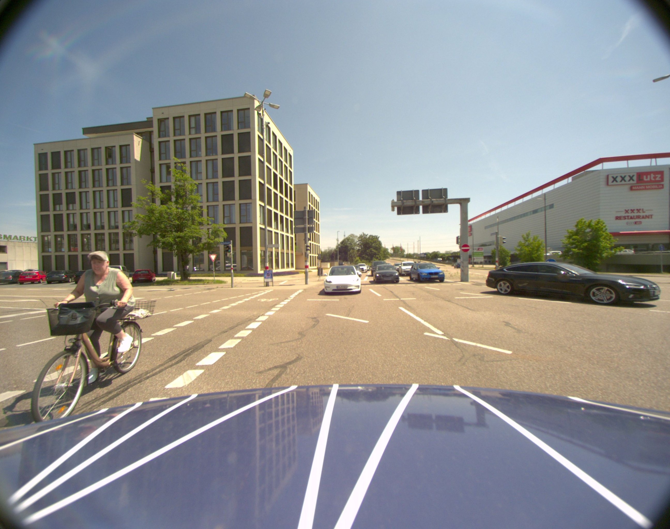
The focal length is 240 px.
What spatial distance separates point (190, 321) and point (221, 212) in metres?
32.8

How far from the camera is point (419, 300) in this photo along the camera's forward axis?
9.82 m

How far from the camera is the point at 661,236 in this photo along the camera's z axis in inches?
2547

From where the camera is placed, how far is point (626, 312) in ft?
22.9

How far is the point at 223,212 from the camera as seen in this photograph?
1404 inches

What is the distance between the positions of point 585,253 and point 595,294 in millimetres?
36929

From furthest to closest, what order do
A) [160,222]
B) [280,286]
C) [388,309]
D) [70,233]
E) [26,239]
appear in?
[26,239]
[70,233]
[160,222]
[280,286]
[388,309]

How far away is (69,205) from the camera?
40134 mm

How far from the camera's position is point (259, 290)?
15.9 metres

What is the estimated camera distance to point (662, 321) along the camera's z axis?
596cm

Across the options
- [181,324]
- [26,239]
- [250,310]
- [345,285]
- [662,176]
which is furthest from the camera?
[662,176]

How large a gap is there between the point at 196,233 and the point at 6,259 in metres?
61.3

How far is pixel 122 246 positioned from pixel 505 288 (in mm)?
50973

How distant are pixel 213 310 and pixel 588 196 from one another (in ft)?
341

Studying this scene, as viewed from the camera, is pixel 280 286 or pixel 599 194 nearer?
pixel 280 286

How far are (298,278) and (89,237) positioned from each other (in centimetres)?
3837

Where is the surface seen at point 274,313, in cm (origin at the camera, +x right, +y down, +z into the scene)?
(-207, 157, 792)

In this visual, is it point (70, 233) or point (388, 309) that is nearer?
point (388, 309)

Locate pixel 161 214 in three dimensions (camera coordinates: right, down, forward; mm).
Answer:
(-15652, -4705, 21090)

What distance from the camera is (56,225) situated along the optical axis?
4054 cm

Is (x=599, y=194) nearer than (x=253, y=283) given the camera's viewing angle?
No

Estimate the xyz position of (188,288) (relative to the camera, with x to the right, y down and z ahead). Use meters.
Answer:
(-12.09, 1.74, 19.20)

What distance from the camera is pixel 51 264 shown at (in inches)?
1612
